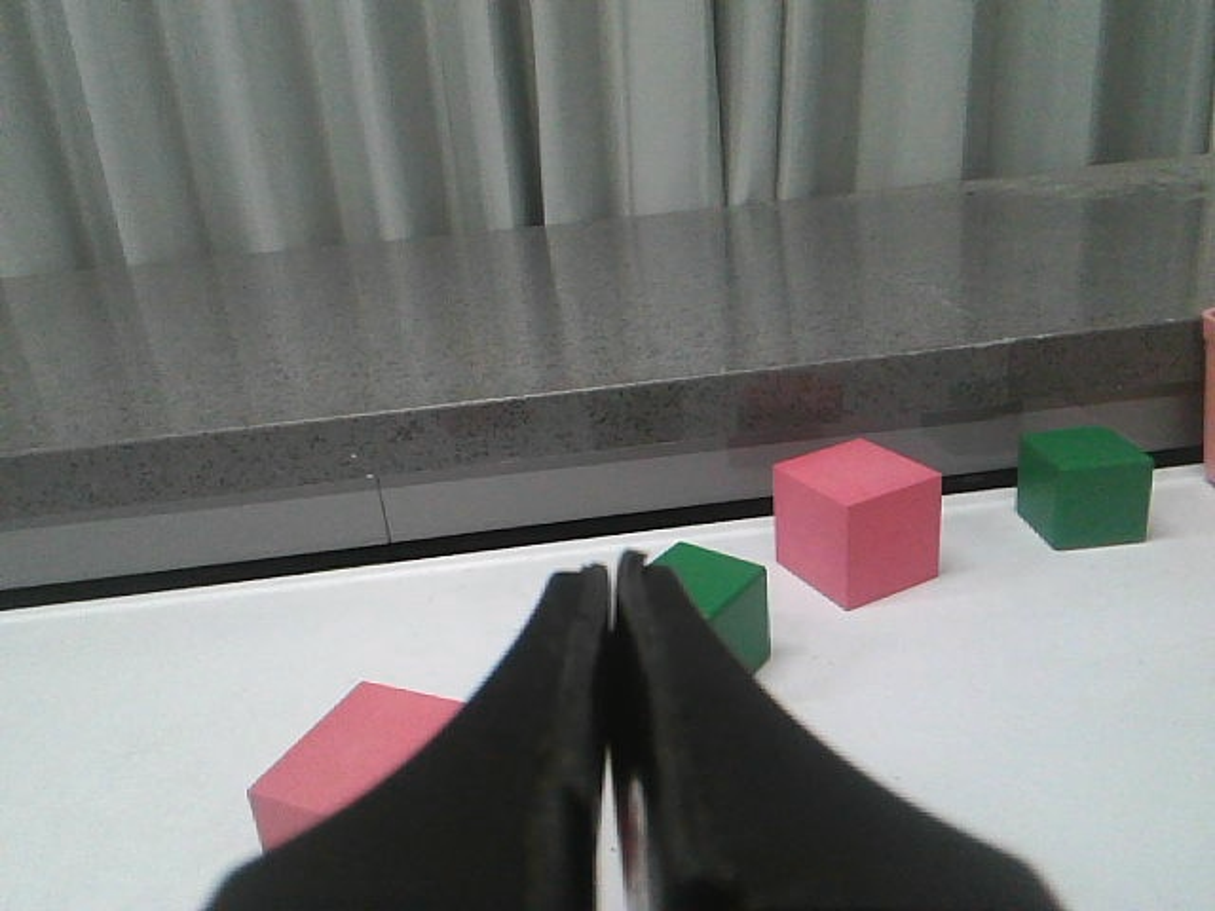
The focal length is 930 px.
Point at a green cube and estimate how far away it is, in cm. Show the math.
Pixel: (1083, 475)
Edge pixels: (1084, 427), (1084, 547)
Apparent size = 547 - 427 = 120 px
Physical size ≈ 6.6 cm
Depth = focal length * physical size / apparent size = 930 * 6.6 / 120 = 51.1 cm
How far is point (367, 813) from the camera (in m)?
0.07
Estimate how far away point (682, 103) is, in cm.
107.4
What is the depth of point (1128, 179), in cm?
100.4
